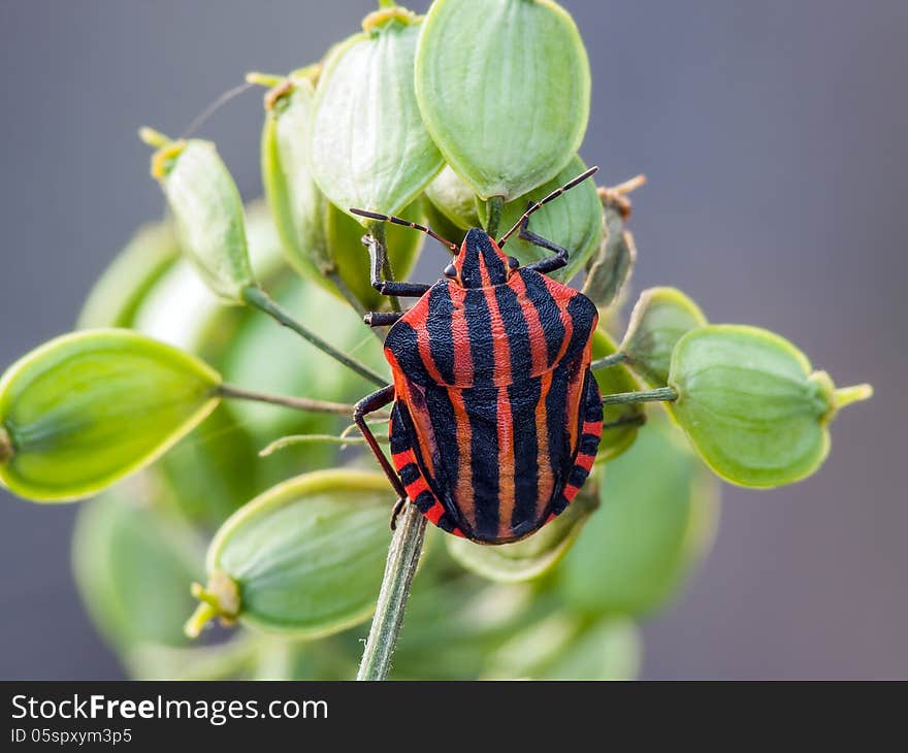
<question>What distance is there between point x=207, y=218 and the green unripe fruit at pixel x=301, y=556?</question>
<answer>roughly 12 millimeters</answer>
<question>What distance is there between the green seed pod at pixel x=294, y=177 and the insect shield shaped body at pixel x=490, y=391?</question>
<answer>roughly 11 millimeters</answer>
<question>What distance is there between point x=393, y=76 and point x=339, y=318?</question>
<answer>roughly 21 millimeters</answer>
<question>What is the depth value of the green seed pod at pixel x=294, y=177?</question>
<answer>roughly 59 millimeters</answer>
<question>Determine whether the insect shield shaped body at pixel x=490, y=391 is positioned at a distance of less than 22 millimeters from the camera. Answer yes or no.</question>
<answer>no</answer>
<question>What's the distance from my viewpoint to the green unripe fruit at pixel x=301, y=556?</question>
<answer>roughly 58 millimeters</answer>
